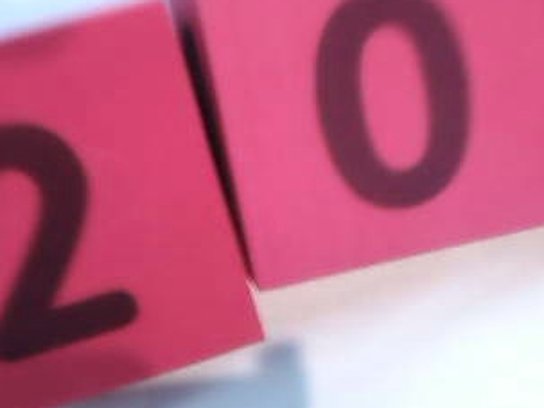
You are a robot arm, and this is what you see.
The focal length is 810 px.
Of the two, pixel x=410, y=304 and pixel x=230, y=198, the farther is pixel x=410, y=304.
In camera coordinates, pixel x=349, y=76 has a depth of 0.115 m.
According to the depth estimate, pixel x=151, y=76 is 0.111 m from the camera.
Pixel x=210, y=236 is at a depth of 0.116 m.
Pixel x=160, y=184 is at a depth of 0.114 m.
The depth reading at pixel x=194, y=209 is 0.115 m.
